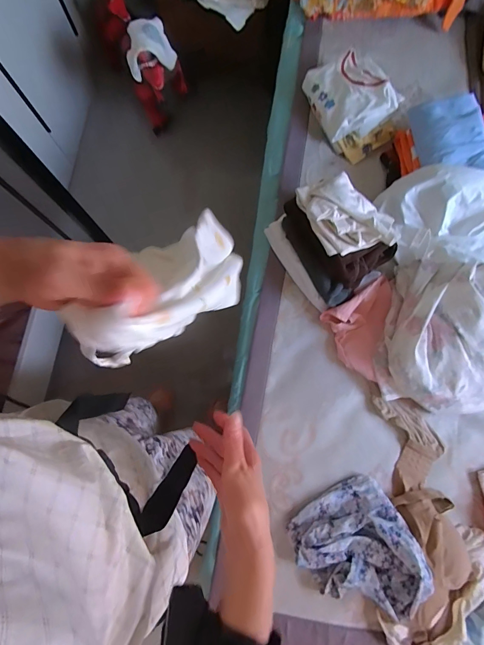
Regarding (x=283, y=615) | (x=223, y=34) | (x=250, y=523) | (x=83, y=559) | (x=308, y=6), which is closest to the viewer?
(x=83, y=559)

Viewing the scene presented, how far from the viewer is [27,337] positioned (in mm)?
1050

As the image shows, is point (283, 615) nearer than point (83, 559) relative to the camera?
No

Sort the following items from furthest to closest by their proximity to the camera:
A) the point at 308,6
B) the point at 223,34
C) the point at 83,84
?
the point at 83,84 > the point at 223,34 > the point at 308,6

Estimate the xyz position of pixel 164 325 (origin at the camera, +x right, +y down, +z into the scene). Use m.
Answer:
(-0.058, 0.002, 0.252)

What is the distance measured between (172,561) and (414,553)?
479 millimetres

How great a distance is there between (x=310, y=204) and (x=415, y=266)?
277 millimetres

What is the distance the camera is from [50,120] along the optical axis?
57.92 inches

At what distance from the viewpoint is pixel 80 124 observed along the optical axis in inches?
58.95

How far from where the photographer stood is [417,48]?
3.041 ft

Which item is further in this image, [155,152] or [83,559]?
[155,152]

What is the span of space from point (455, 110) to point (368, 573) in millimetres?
992

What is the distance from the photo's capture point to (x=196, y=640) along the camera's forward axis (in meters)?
0.290

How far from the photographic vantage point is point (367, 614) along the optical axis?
68.4 centimetres

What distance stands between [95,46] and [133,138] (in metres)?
0.348

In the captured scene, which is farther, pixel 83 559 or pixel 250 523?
pixel 250 523

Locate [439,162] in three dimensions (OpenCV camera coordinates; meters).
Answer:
(0.427, -0.346, 0.731)

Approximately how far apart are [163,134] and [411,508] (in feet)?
5.346

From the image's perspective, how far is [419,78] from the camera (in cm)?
91.3

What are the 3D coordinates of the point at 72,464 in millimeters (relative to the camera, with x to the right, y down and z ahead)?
(-157, 132, 315)

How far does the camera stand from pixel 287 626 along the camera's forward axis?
2.182 feet

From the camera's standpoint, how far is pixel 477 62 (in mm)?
912

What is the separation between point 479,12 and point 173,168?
126.0cm
